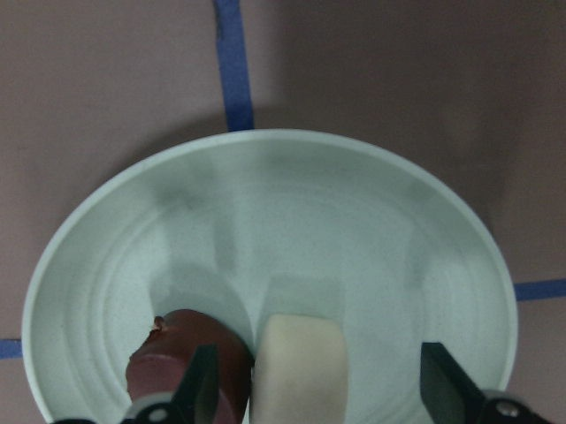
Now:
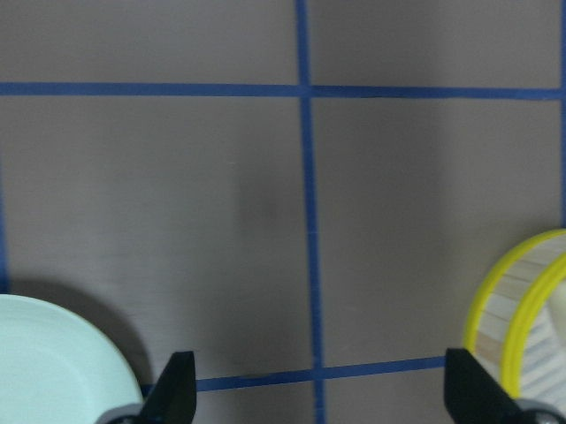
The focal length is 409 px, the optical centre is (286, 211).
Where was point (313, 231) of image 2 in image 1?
out of view
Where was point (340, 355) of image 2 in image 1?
out of view
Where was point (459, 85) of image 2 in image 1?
out of view
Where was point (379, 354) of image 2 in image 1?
out of view
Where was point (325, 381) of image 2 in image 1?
out of view
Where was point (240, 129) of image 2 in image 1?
out of view
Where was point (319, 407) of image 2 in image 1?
out of view
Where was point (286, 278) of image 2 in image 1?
out of view
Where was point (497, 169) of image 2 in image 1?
out of view
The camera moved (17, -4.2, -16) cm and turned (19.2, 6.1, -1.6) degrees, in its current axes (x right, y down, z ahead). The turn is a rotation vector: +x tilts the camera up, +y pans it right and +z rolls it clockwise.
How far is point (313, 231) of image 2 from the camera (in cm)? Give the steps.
Match in image 1: out of view, so can't triangulate
Estimated depth ≈ 34.7 cm
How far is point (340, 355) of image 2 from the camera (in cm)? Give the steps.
Match in image 1: out of view, so can't triangulate
Estimated depth ≈ 35.4 cm
